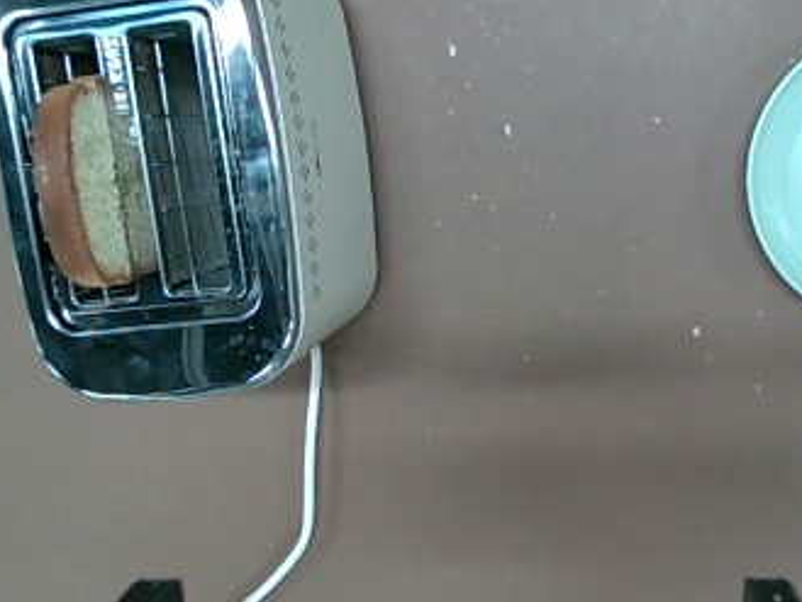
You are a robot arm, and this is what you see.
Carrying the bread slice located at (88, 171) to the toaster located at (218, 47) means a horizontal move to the right in the frame.
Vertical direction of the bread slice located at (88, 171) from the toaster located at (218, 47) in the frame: down
